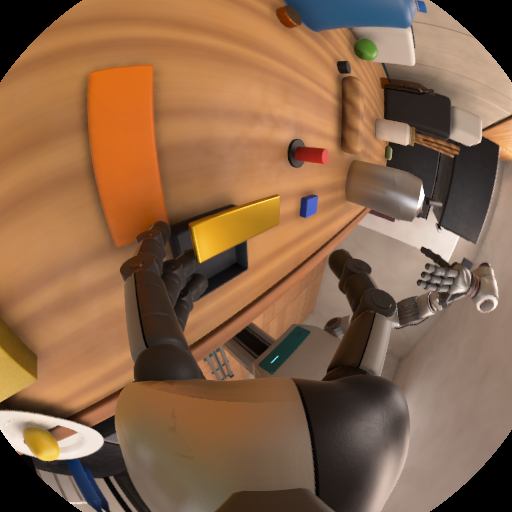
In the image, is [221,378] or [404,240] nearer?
[404,240]

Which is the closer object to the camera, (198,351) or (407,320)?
(198,351)

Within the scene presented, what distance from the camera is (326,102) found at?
0.789 ft

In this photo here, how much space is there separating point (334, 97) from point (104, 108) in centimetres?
38.4

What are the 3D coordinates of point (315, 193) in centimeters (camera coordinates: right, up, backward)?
(11.1, 11.7, -32.3)

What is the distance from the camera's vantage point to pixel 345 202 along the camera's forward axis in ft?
1.568

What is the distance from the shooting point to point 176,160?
0.429 ft

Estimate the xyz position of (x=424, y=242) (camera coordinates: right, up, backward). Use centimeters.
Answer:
(181.8, 14.6, -143.0)

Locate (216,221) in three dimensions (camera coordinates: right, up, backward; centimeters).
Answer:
(-2.4, 2.1, -11.1)

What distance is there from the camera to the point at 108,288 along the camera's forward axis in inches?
4.88

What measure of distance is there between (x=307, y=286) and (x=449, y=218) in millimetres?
2672

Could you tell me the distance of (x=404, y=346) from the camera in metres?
2.792

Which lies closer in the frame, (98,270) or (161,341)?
(161,341)

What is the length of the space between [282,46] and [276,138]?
14.6cm

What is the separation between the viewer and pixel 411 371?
6.805ft

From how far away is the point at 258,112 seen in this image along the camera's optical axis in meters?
0.164

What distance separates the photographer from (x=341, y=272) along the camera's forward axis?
0.118 metres

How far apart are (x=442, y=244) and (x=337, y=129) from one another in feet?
6.722

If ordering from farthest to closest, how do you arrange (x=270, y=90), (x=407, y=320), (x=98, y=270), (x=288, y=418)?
(x=407, y=320) → (x=270, y=90) → (x=98, y=270) → (x=288, y=418)

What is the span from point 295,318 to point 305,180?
3657mm

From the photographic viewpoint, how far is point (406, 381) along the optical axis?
2012 millimetres

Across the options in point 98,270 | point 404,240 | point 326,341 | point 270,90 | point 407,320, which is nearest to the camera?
point 98,270

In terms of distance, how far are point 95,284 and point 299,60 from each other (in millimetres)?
368
